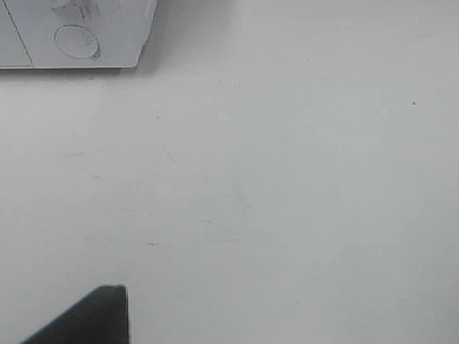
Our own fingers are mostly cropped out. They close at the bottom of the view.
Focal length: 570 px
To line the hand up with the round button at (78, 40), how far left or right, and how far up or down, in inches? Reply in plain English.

Approximately 7.0 in left and 0.2 in up.

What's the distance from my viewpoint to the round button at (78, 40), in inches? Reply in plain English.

The round button at (78, 40) sits about 19.3 in away.

